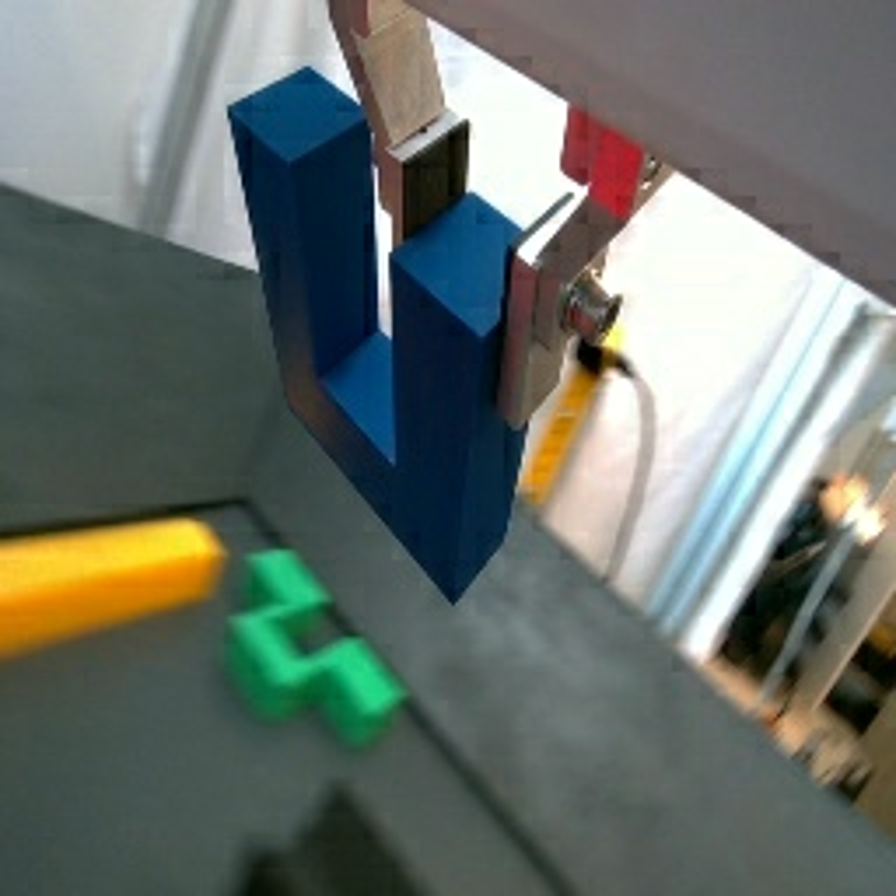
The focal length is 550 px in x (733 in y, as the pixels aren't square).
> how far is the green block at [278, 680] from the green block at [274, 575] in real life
The Euclidean distance from the green block at [274, 575] to the green block at [278, 680] measures 10.3 cm.
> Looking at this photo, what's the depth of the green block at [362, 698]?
From the viewpoint of this photo, the green block at [362, 698] is 44.6 cm away.
